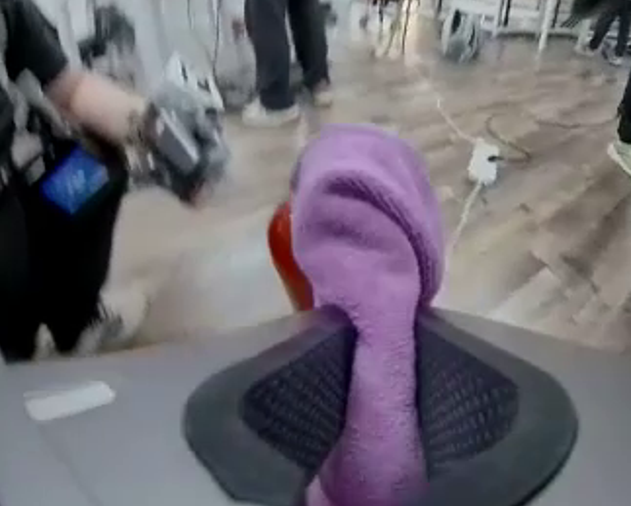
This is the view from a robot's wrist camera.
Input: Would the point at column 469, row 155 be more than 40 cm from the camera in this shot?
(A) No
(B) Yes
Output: (B) Yes
